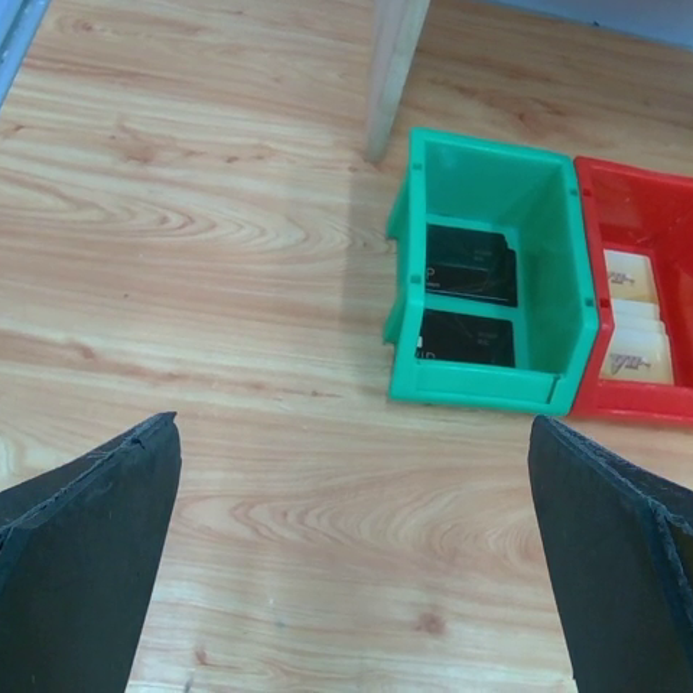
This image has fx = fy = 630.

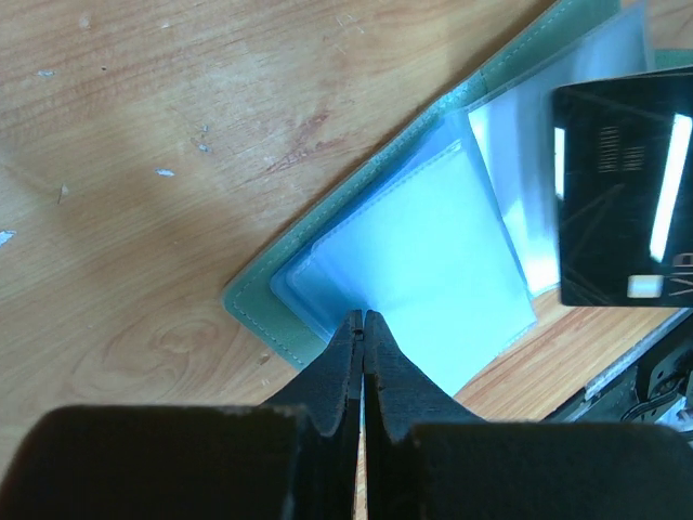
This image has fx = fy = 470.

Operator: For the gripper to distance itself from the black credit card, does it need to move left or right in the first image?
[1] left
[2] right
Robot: 1
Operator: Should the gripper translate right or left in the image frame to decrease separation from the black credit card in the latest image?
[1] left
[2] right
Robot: 2
